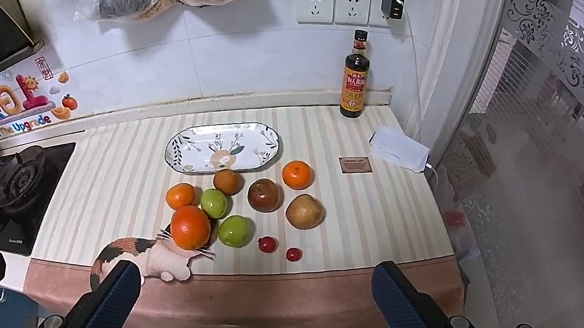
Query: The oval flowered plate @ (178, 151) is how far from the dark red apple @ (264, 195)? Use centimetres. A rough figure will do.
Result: 28 cm
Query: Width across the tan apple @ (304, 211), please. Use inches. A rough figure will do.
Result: 3 in
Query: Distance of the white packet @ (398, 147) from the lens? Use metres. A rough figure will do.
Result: 0.63 m
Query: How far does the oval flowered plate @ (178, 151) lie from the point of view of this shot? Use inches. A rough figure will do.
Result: 27 in
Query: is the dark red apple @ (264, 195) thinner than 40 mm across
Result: No
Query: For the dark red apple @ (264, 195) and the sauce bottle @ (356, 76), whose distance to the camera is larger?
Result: The sauce bottle
